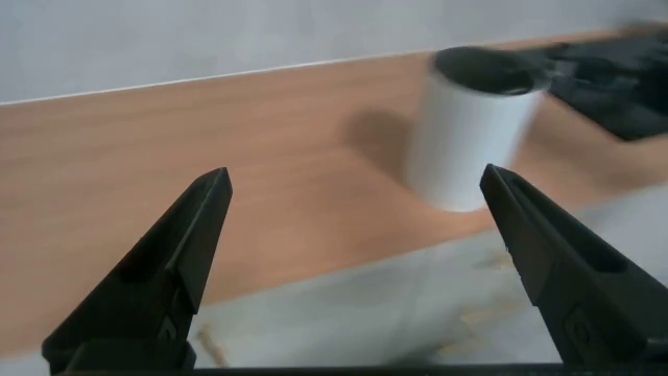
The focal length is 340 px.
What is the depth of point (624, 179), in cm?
60.7
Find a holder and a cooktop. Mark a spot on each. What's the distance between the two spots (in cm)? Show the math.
Holder: pixel (471, 135), depth ~ 42.7 cm
Cooktop: pixel (615, 89), depth ~ 84.9 cm
Difference in the image plane ~ 58.5 cm
Depth difference = 84.9 - 42.7 = 42.2 cm
Total distance = sqrt(difference in the image plane**2 + depth difference**2) = sqrt(58.5**2 + 42.2**2) = 72.1 cm
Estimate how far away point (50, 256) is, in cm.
46.1
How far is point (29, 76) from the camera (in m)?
0.72
